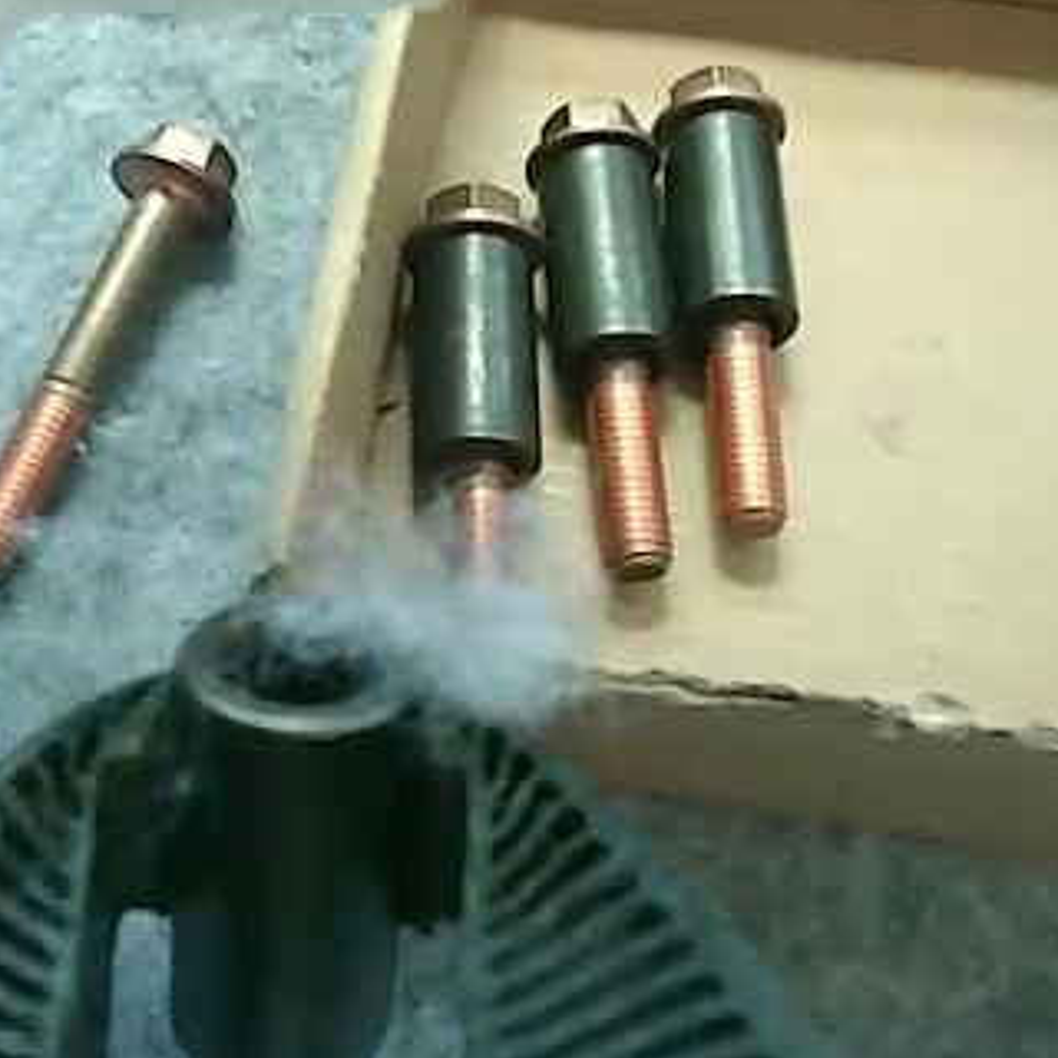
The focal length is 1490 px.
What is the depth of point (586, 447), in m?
0.217
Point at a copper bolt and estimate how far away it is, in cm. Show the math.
Position in the image: (176, 173)
Edges: (15, 565), (198, 130)
Size in the image = sqrt((198 - 15)^2 + (565 - 130)^2) = 472 px
True size: about 7.1 cm
Distance from the camera = focal length * true size / size in the image = 1490 * 7.1 / 472 = 22.4 cm
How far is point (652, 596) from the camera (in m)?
0.206
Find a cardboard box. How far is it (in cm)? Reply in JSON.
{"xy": [1056, 4], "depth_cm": 25.9}
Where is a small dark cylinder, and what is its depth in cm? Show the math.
Position in the image: (285, 914)
Edges: (197, 849), (395, 851)
Size in the image = sqrt((395 - 197)^2 + (851 - 849)^2) = 198 px
True size: about 1.6 cm
Distance from the camera = focal length * true size / size in the image = 1490 * 1.6 / 198 = 12.0 cm
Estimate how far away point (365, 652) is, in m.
0.117
